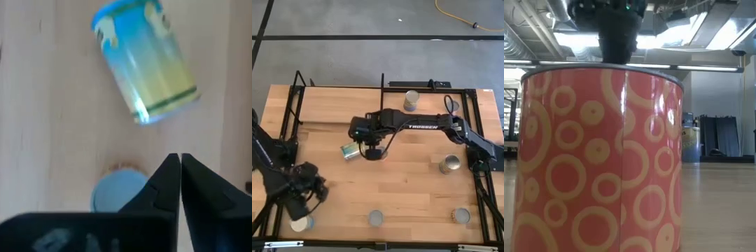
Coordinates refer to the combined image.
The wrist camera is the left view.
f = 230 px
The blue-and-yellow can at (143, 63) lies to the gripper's left.
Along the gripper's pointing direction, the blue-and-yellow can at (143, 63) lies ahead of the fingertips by 9.1 centimetres.
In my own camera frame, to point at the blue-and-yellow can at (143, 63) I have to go up.
